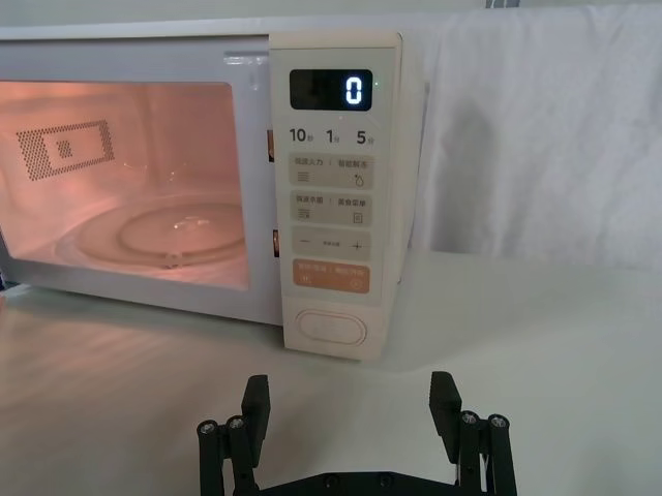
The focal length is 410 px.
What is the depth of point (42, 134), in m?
0.450
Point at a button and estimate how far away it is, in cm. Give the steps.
Position in the image: (328, 327)
Edge pixels: (297, 322), (365, 332)
Span in pixels = √((365 - 297)² + (332 - 322)²) = 69 px
Actual span ≈ 5.6 cm
Depth = focal length × actual span / span in pixels = 410 × 5.6 / 69 = 33.3 cm
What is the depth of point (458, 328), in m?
0.394
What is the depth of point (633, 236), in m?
0.568
